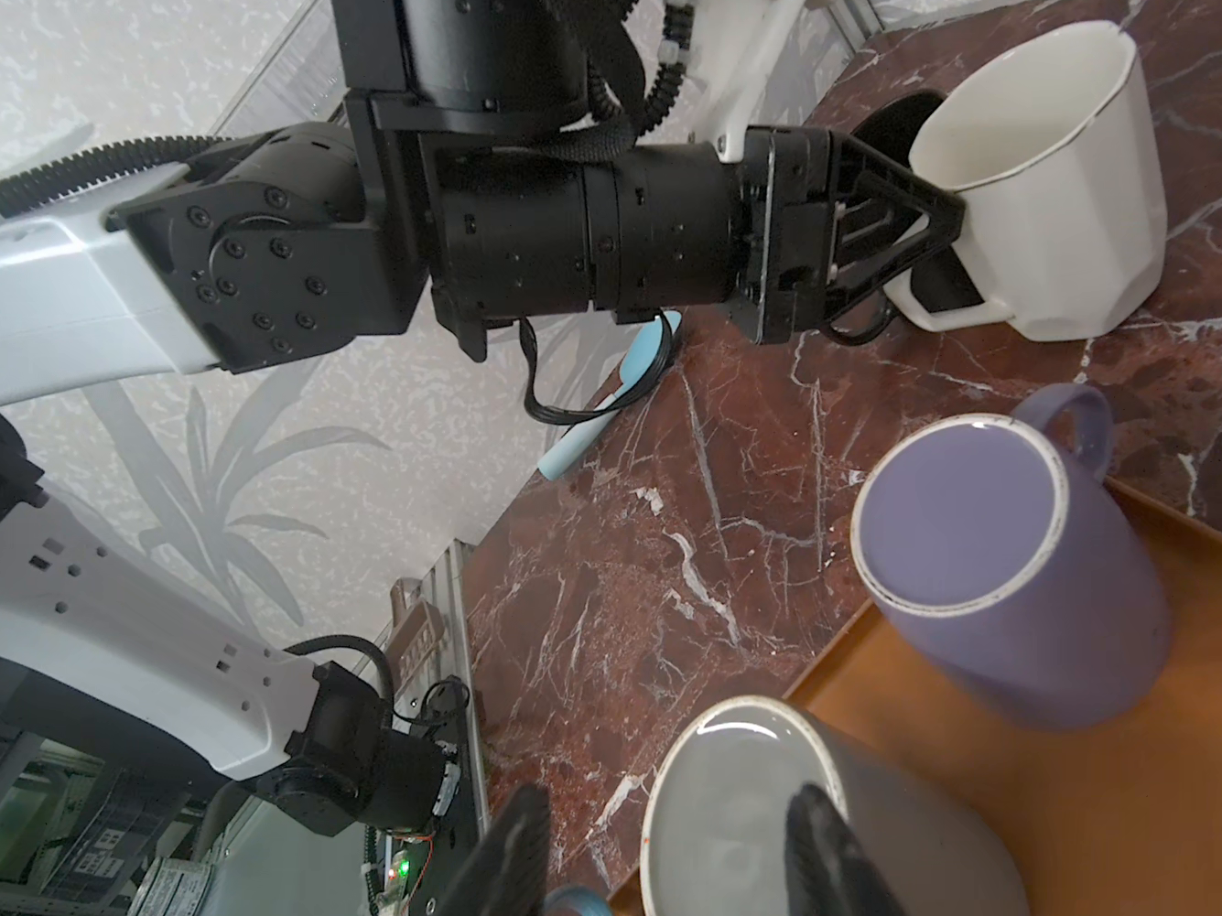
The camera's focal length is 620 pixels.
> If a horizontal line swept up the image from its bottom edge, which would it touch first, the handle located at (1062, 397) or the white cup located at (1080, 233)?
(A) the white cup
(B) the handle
B
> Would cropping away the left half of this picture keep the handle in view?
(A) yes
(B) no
A
